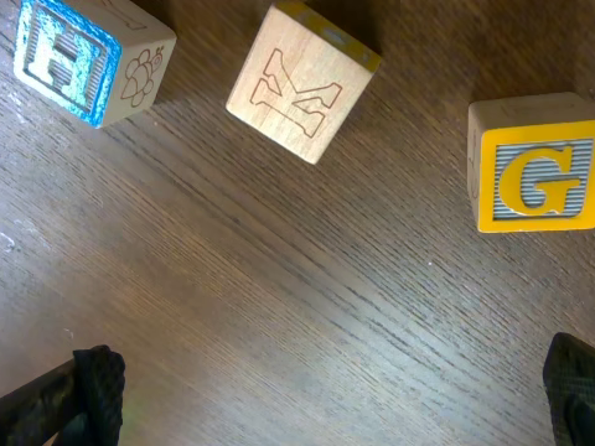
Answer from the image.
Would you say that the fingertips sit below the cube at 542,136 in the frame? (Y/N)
Y.
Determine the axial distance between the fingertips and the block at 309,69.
40 mm.
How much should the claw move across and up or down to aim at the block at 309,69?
Left by 2 mm; up by 62 mm.
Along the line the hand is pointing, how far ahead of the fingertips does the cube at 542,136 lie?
29 mm.
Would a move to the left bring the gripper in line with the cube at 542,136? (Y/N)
N.
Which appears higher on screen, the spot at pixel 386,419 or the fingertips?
The fingertips.
